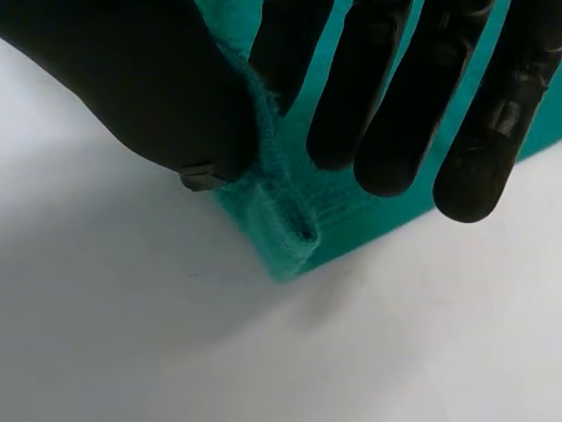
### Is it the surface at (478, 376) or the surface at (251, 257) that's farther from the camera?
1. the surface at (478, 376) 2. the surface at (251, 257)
1

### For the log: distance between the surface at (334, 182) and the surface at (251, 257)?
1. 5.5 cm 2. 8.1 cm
1

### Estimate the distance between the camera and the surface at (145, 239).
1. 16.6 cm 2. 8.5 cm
1

